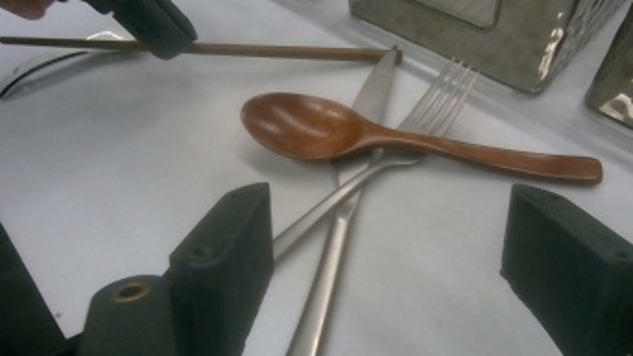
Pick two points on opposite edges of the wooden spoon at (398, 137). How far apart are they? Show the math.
Physical span ≈ 18.1 cm
Opposite edges: (243, 120), (595, 159)
Span in the image = √((595 − 243)² + (159 − 120)²) = 354 px
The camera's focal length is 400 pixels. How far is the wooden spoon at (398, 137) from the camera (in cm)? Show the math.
Distance = focal length × physical span ÷ span in the image = 400 × 18.1 ÷ 354 = 20.5 cm
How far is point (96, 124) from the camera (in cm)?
25.4
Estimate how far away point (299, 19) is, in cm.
29.8
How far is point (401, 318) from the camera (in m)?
0.170
